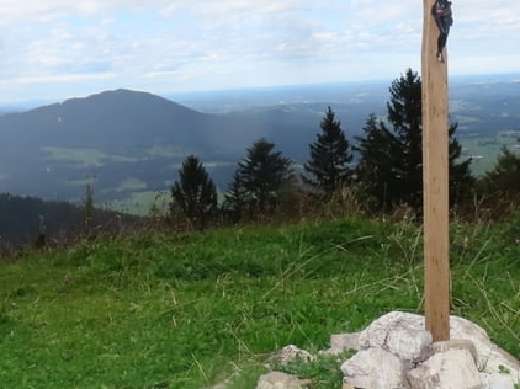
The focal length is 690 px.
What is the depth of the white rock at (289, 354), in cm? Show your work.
Endpoints: (268, 363), (315, 356)
Physical size: about 31.3 cm
Apparent size = sqrt((315 - 268)^2 + (363 - 356)^2) = 48 px
Distance from the camera = focal length * physical size / apparent size = 690 * 31.3 / 48 = 449.9 cm
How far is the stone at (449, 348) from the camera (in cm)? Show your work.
Endpoints: (430, 348), (478, 354)
Physical size: about 28.2 cm
Apparent size = sqrt((478 - 430)^2 + (354 - 348)^2) = 48 px
Distance from the camera = focal length * physical size / apparent size = 690 * 28.2 / 48 = 405.4 cm
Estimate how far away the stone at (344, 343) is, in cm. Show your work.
Endpoints: (323, 350), (359, 346)
Physical size: about 24.5 cm
Apparent size = sqrt((359 - 323)^2 + (350 - 346)^2) = 36 px
Distance from the camera = focal length * physical size / apparent size = 690 * 24.5 / 36 = 469.6 cm
